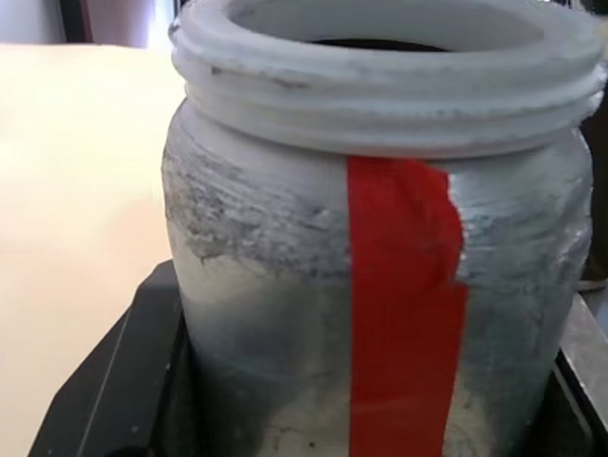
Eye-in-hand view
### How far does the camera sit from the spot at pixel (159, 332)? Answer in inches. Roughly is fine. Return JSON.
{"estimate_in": 3}

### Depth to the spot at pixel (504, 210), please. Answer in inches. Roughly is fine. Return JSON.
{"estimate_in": 2}

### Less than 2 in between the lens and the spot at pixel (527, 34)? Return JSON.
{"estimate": false}

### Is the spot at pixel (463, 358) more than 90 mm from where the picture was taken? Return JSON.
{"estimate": false}

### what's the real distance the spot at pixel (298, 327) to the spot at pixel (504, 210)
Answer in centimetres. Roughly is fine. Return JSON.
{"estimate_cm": 2}

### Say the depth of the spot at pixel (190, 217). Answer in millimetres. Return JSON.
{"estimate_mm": 60}

